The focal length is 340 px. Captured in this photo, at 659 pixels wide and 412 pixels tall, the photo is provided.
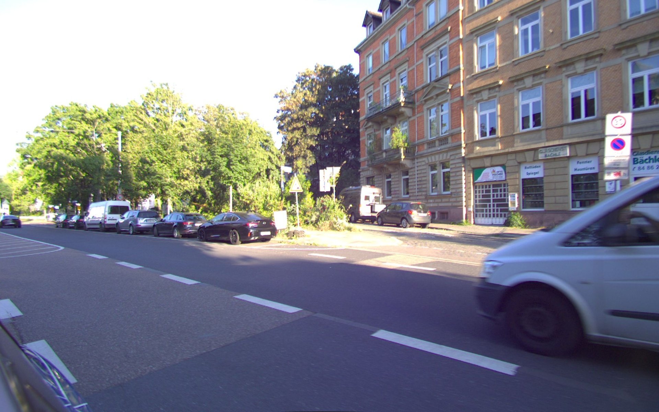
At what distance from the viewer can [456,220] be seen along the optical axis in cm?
2138

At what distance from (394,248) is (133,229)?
61.9ft

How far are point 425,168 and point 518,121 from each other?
22.2 feet

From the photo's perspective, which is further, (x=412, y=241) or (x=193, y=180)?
(x=193, y=180)

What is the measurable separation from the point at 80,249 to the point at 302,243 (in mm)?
7556

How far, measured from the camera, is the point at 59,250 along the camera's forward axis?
11.4m

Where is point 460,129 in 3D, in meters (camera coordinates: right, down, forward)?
(8.40, -4.53, 21.15)

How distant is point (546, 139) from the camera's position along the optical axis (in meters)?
17.2

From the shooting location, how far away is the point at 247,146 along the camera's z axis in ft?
67.6

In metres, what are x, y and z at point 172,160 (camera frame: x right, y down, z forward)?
(-11.50, -3.26, 25.91)

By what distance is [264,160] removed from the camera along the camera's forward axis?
97.0ft

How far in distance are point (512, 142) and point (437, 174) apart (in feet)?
21.9

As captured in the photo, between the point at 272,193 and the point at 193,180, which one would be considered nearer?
the point at 272,193

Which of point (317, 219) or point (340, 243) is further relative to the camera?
point (317, 219)

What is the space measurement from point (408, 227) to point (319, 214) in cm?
521

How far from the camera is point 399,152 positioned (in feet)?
83.2

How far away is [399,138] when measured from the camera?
25.4 m

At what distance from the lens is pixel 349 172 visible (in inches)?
1405

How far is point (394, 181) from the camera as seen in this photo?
2783 cm

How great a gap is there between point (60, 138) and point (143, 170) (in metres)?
14.3

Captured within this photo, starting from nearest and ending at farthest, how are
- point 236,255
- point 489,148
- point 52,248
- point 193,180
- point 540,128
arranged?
point 236,255 < point 52,248 < point 540,128 < point 489,148 < point 193,180

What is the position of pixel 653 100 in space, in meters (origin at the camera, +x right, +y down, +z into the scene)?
(13.72, -4.23, 14.28)

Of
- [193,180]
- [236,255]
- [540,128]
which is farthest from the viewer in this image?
[193,180]
